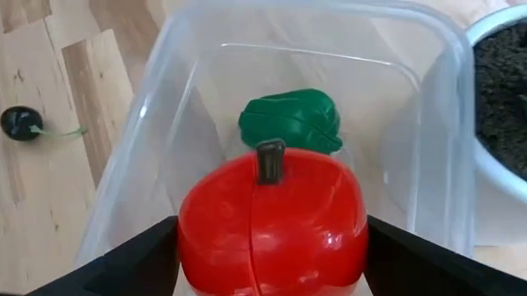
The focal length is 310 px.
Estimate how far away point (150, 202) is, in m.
0.198
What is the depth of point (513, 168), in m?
0.115
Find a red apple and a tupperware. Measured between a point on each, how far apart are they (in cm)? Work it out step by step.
Red apple: pixel (267, 237), depth: about 7.7 cm
Tupperware: pixel (169, 87), depth: about 22.3 cm
Difference in the image plane: about 9.7 cm
Depth difference = 22.3 - 7.7 = 14.6 cm
Total distance = sqrt(difference in the image plane^2 + depth difference^2) = sqrt(9.7^2 + 14.6^2) = 17.5 cm
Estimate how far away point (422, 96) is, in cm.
20.1
